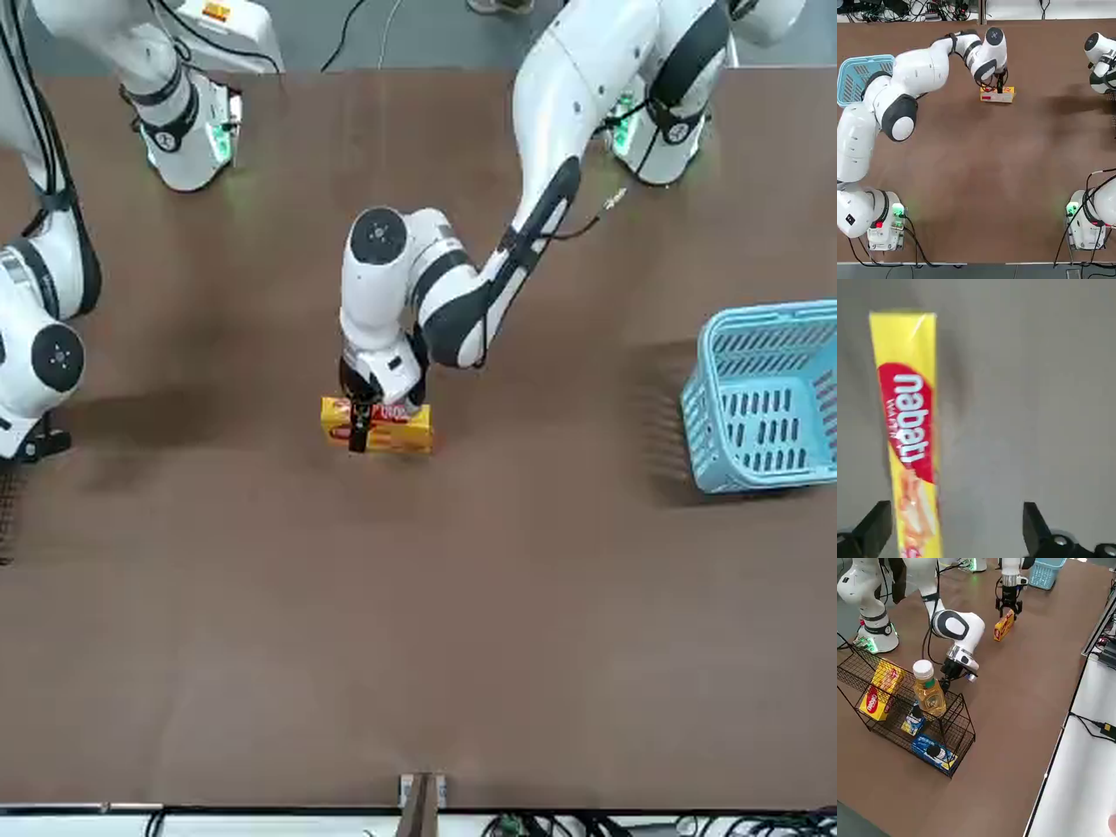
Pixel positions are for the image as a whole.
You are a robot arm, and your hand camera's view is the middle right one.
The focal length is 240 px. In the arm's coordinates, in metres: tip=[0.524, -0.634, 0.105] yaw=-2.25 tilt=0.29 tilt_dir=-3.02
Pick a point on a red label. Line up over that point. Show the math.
Red label: pixel (910, 423)
Where the gripper would land: (943, 444)
Error right in the picture ≈ -0.026 m
Error up in the picture ≈ 0.052 m
Picture right, in the arm's axes = (cos(yaw), sin(yaw)) = (cos(-2.25), sin(-2.25)) = (-0.628, -0.778)
Picture up, in the arm's axes = (-sin(yaw), cos(yaw)) = (0.778, -0.628)
Move = error right × picture right + error up × picture up = -0.026 × (-0.628, -0.778) + 0.052 × (0.778, -0.628) = (0.057, -0.012) m
New position = tip + move = (0.524, -0.634) + (0.057, -0.012) = (0.581, -0.646) m
Length of the move = √(0.057² + (-0.012)²) = 0.058 m
Lined up already (within 0.02 m)? 0.058 ≥ 0.02, so no
